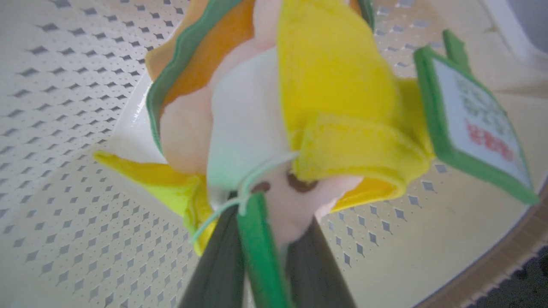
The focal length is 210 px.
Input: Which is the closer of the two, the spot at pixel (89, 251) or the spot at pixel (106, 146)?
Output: The spot at pixel (89, 251).
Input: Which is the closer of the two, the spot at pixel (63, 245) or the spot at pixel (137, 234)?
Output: The spot at pixel (63, 245).
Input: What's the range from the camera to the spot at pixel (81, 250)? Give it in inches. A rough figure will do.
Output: 7 inches.
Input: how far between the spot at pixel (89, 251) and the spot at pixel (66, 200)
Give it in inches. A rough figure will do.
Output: 2 inches.
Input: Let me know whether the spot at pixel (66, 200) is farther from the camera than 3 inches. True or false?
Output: True.
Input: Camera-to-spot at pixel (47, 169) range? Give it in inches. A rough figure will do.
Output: 6 inches.
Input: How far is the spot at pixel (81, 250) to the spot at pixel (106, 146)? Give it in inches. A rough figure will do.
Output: 4 inches.
